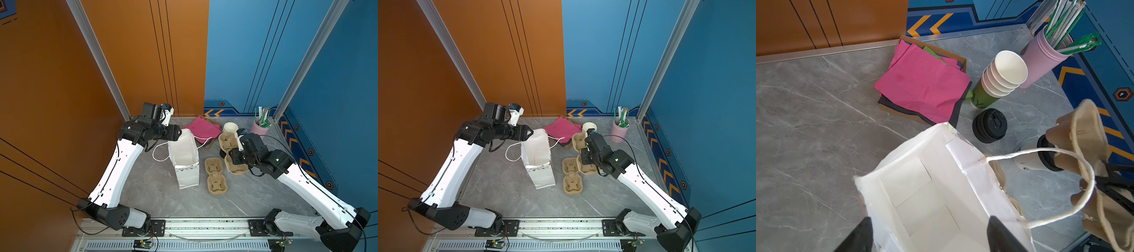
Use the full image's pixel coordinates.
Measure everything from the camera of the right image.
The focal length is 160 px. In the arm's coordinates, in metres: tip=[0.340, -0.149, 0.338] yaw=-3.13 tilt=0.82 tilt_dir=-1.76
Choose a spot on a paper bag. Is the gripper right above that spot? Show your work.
Paper bag: at (918, 192)
Where the gripper would land: (900, 202)
Offset right in the image ≈ 0.043 m
Offset up in the image ≈ 0.022 m
Image right, in the arm's axes = (cos(yaw), sin(yaw)) = (cos(-3.13), sin(-3.13)) = (-1.000, -0.012)
Image up, in the arm's axes = (-sin(yaw), cos(yaw)) = (0.012, -1.000)
Move = offset right × image right + offset up × image up = 0.043 × (-1.000, -0.012) + 0.022 × (0.012, -1.000) = (-0.043, -0.023) m
Goal = tip + move = (0.340, -0.149) + (-0.043, -0.023) = (0.297, -0.172) m
Length of the move = √((-0.043)² + (-0.023)²) = 0.049 m
Lined up (within 0.02 m)? 0.049 ≥ 0.02, so no
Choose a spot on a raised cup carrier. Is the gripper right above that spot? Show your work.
Raised cup carrier: at (1080, 134)
Where the gripper would land: (900, 202)
Offset right in the image ≈ 0.265 m
Offset up in the image ≈ 0.099 m
Image right, in the arm's axes = (cos(yaw), sin(yaw)) = (cos(-3.13), sin(-3.13)) = (-1.000, -0.012)
Image up, in the arm's axes = (-sin(yaw), cos(yaw)) = (0.012, -1.000)
Move = offset right × image right + offset up × image up = 0.265 × (-1.000, -0.012) + 0.099 × (0.012, -1.000) = (-0.264, -0.102) m
Goal = tip + move = (0.340, -0.149) + (-0.264, -0.102) = (0.076, -0.251) m
Length of the move = √((-0.264)² + (-0.102)²) = 0.283 m
Lined up (within 0.02 m)? 0.283 ≥ 0.02, so no
